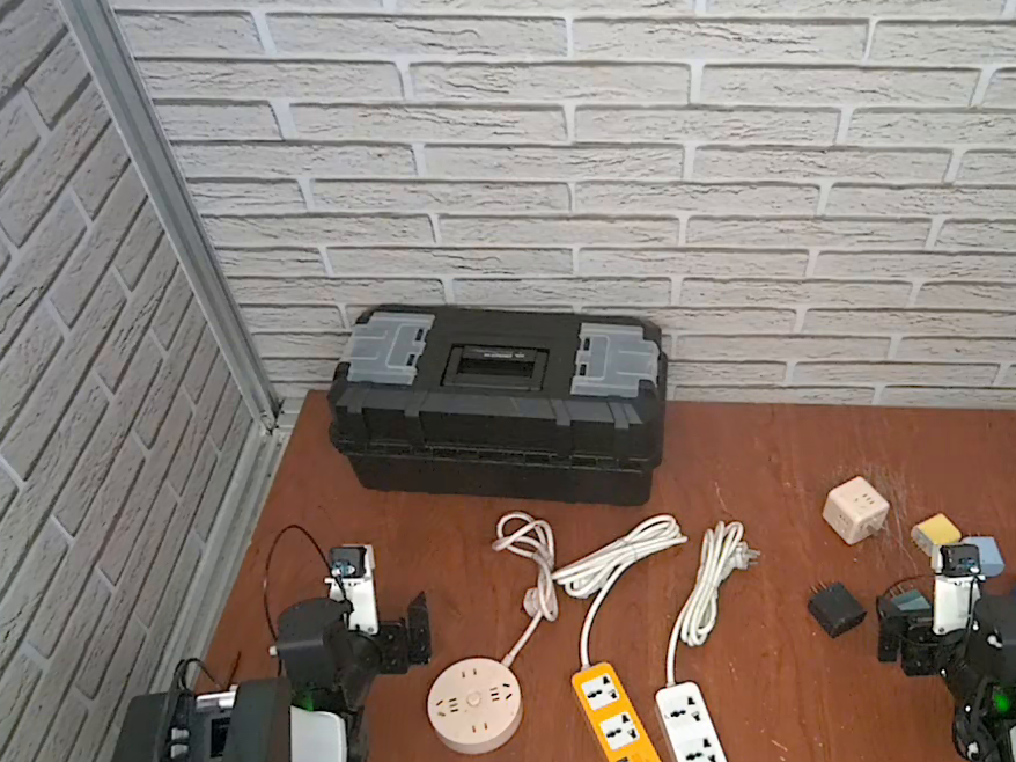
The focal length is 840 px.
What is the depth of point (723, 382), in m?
1.240
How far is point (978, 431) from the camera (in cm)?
122.6
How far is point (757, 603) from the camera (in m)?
1.036
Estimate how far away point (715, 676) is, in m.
0.968
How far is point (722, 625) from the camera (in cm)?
99.0
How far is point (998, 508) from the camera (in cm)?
112.5
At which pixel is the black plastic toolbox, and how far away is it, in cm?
(488, 405), 100.0 cm
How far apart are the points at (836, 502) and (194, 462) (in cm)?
82.7
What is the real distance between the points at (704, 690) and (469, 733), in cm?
26.0
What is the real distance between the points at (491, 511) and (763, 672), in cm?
41.0
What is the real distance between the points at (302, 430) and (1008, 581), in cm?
98.3
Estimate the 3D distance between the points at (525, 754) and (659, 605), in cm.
23.9
